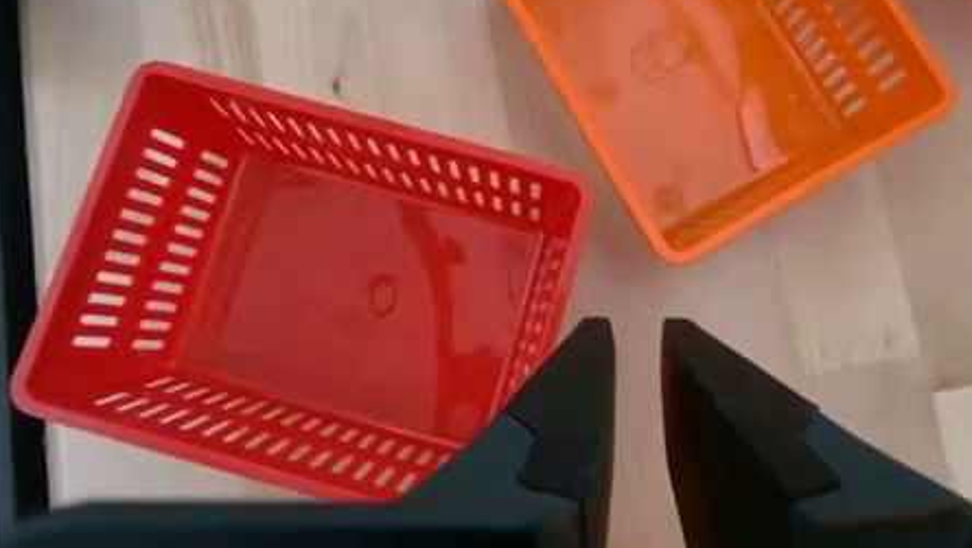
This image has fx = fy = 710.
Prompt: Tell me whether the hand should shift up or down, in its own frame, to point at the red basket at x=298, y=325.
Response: down

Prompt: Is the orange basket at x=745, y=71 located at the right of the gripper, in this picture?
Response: Yep

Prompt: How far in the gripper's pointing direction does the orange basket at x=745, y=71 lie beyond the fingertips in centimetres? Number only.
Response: 19.2

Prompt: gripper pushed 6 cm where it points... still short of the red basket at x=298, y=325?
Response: Yep

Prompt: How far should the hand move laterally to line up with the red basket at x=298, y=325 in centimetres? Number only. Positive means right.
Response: -11.5

